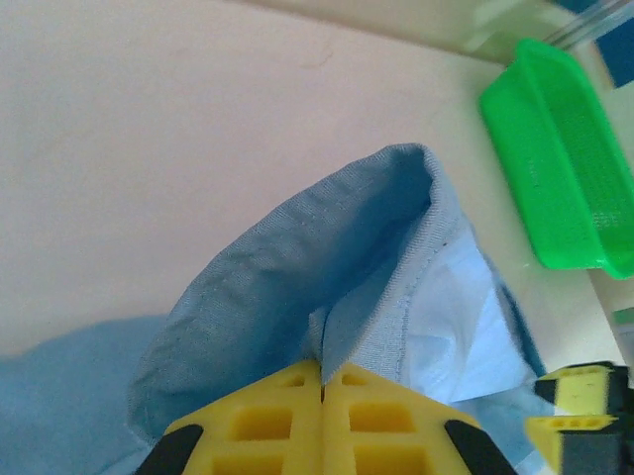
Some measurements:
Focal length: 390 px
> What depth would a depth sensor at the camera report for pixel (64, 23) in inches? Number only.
11.3
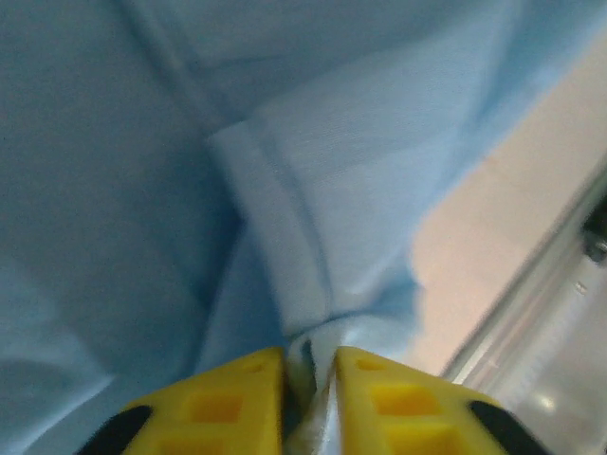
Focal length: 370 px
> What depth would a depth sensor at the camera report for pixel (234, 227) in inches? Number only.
6.0
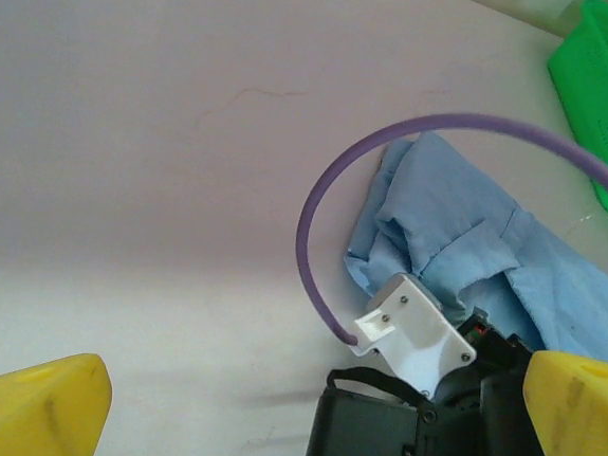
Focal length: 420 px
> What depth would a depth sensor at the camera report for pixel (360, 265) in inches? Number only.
13.7
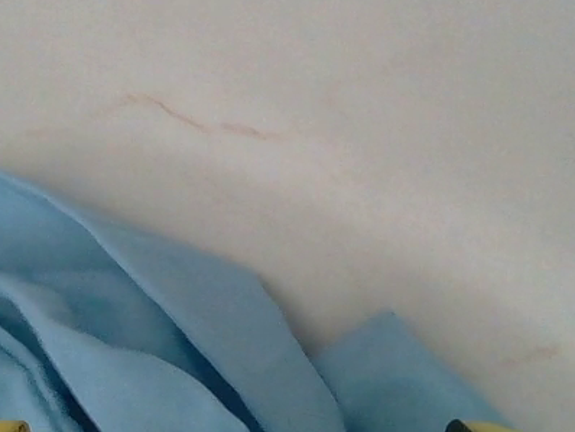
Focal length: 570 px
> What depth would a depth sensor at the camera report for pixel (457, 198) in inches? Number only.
8.3
